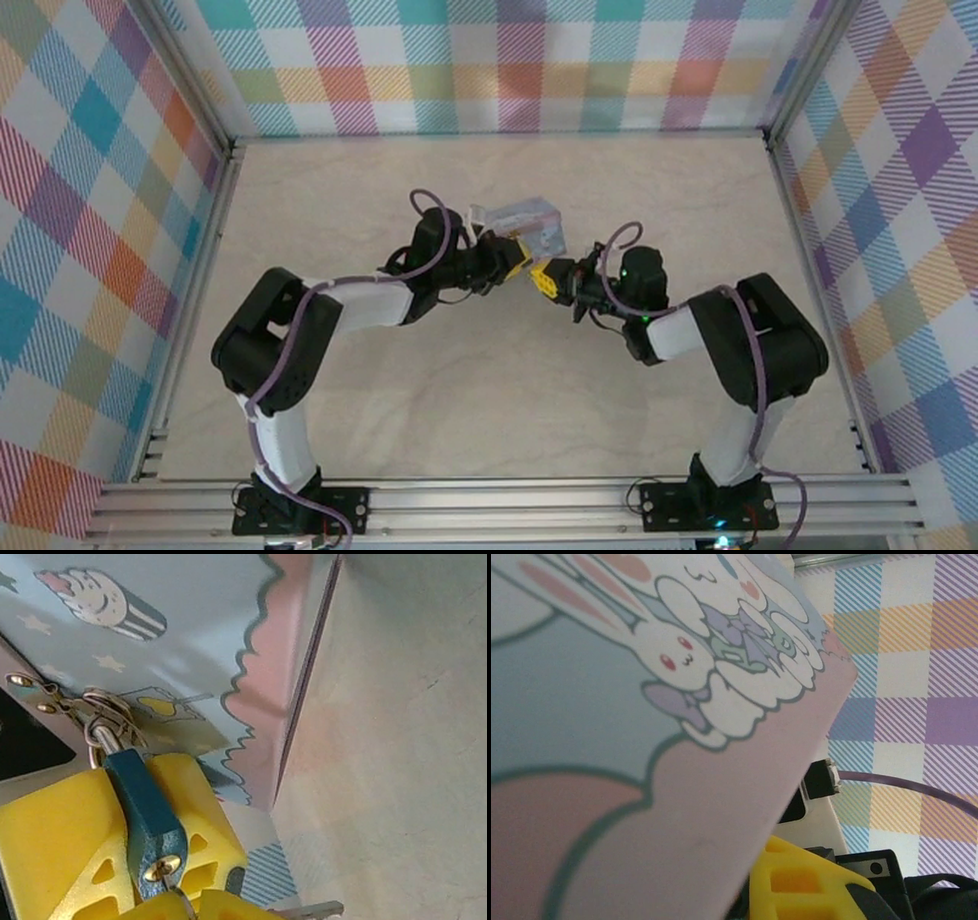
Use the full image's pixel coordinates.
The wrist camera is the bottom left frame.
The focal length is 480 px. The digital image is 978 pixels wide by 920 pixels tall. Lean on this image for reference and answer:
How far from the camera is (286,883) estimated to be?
76.4cm

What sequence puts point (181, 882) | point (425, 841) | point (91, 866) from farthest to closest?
1. point (425, 841)
2. point (181, 882)
3. point (91, 866)

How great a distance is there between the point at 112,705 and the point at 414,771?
0.522 ft

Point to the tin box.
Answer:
(167,566)

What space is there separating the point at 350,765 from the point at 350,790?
0.90 inches

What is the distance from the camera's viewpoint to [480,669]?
16.3cm

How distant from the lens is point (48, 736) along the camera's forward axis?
174 mm

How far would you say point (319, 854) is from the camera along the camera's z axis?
477 mm

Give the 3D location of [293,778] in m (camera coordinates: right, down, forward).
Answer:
(0.047, 0.039, 0.469)

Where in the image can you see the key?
[317, 909]

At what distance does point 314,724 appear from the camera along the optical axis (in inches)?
13.83

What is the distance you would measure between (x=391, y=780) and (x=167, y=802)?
0.19 metres

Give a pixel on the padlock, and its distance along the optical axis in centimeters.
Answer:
(146, 816), 9.1 centimeters

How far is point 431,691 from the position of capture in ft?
0.64

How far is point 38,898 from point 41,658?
0.05m

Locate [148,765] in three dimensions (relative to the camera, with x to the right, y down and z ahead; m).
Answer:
(-0.021, 0.006, 0.104)

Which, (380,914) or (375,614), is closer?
(375,614)

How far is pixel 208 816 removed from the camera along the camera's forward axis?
0.11 meters

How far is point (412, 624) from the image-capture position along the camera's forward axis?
0.625 feet

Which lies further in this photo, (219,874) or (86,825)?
(219,874)
